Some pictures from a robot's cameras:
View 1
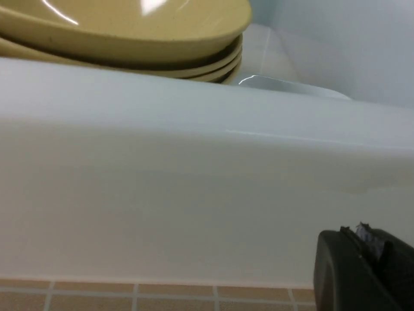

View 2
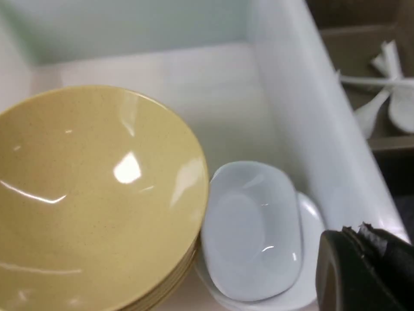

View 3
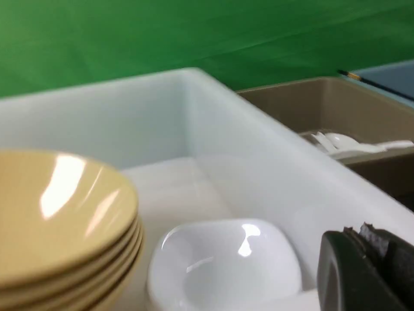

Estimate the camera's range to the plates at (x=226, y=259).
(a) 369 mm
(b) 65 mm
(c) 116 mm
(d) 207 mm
a
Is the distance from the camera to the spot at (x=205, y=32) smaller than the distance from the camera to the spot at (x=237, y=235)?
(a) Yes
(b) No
b
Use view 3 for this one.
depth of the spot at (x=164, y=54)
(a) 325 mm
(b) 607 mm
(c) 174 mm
b
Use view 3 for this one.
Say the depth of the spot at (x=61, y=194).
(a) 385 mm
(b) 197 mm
a
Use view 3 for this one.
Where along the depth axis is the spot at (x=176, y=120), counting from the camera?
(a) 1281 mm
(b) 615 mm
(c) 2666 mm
b
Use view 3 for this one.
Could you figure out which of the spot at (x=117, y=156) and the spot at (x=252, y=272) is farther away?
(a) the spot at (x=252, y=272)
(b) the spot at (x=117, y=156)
b
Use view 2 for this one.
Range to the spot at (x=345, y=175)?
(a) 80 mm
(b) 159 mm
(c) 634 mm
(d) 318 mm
d
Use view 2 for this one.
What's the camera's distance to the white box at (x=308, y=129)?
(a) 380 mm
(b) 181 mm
a
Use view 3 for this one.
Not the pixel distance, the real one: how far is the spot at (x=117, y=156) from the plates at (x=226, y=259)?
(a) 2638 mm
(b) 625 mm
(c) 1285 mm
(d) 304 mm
d
